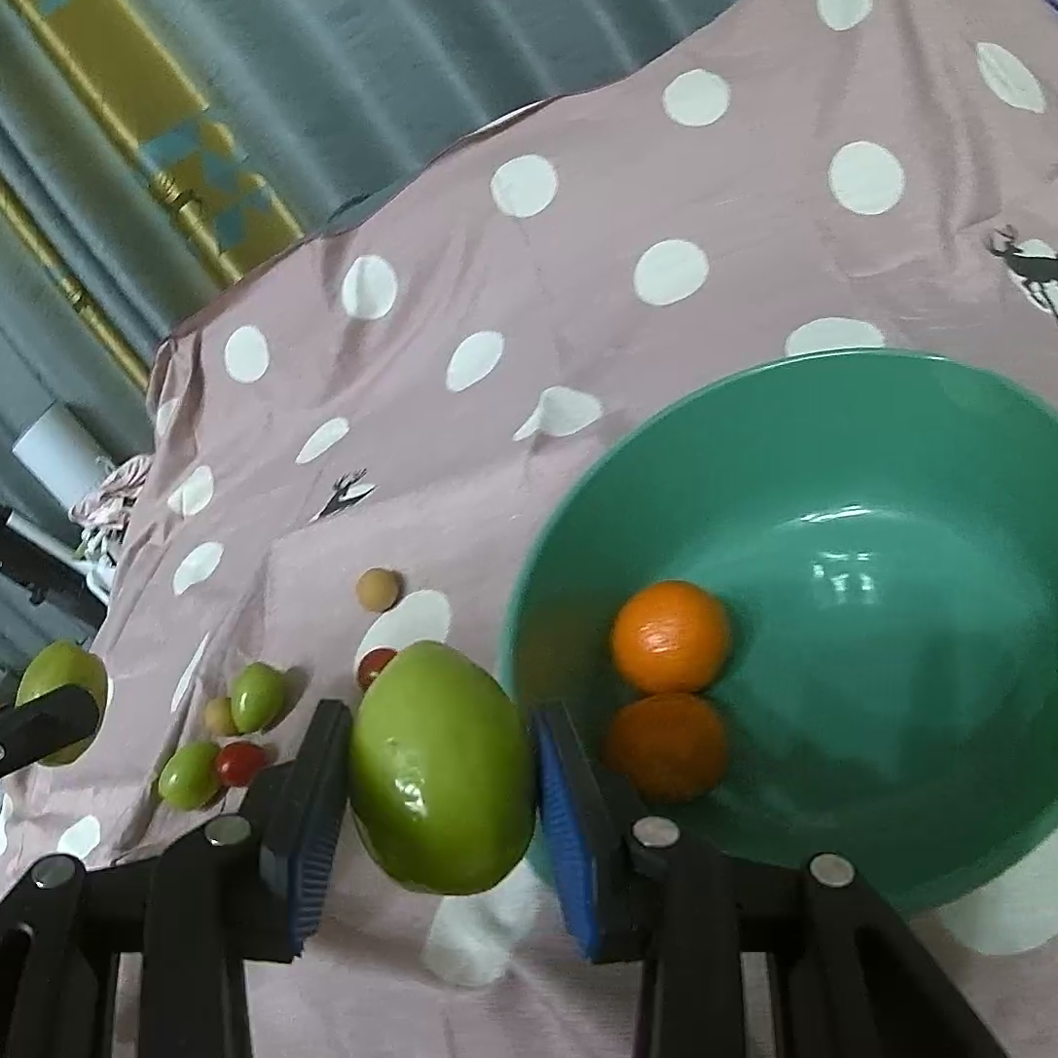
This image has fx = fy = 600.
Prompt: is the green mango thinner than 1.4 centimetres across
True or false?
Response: False.

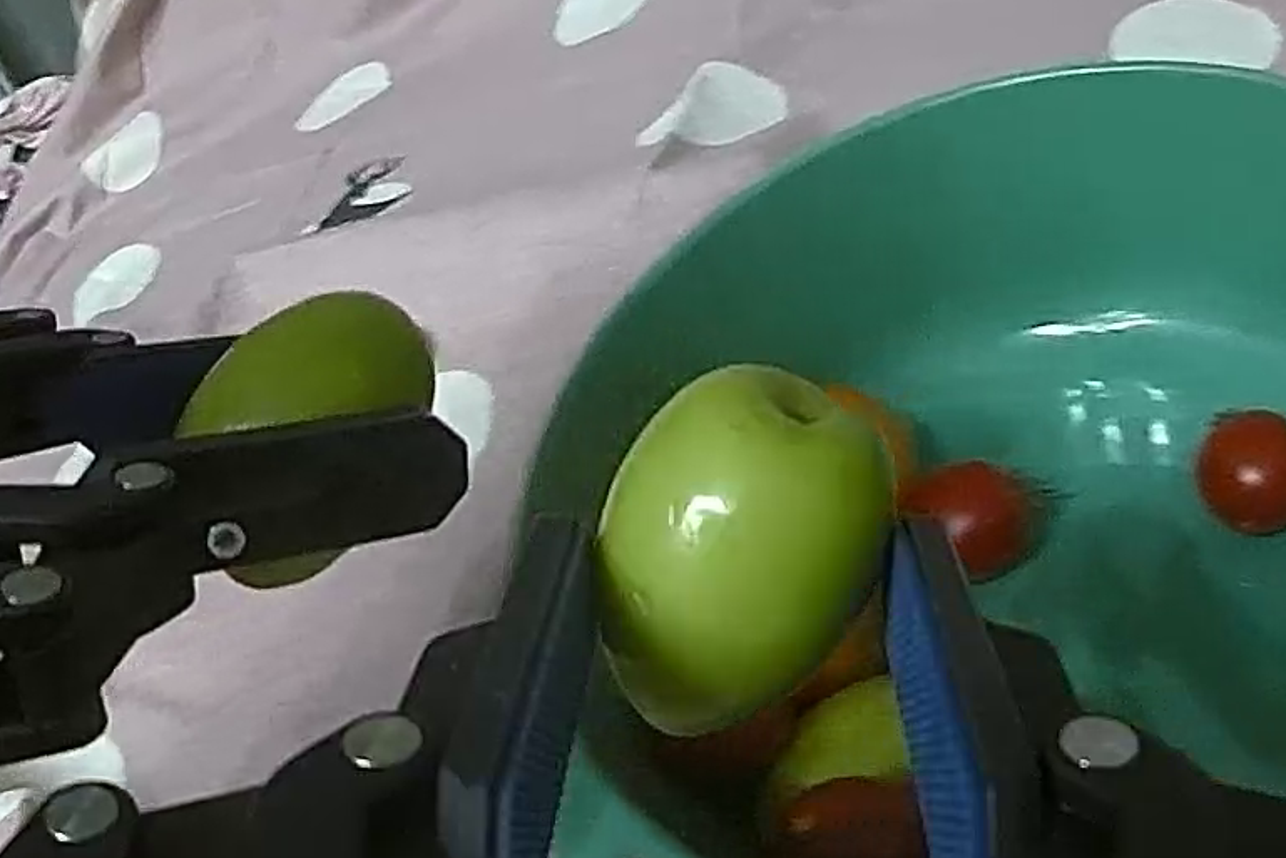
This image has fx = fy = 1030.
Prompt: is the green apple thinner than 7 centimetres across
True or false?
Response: True.

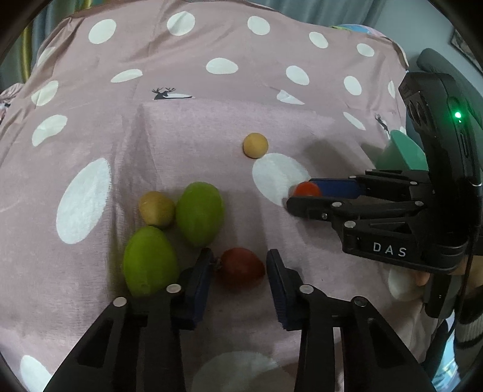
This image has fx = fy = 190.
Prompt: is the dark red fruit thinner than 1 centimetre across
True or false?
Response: False.

